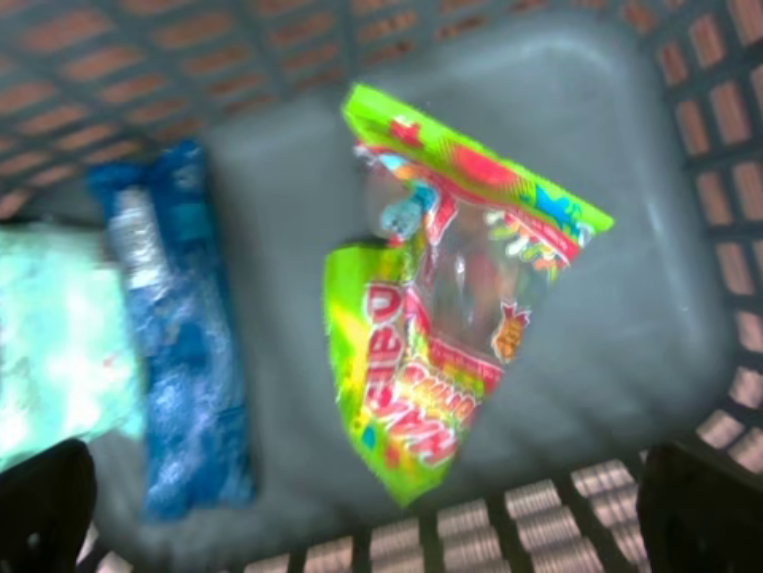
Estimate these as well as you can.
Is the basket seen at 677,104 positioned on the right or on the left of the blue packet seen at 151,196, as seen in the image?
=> right
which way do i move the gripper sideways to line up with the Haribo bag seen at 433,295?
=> right
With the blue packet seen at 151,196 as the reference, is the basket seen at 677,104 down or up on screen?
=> up
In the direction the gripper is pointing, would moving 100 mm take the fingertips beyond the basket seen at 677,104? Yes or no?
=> No.
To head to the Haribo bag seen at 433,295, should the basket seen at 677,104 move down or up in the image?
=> down
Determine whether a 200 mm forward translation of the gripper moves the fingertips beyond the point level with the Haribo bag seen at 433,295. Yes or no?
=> Yes.
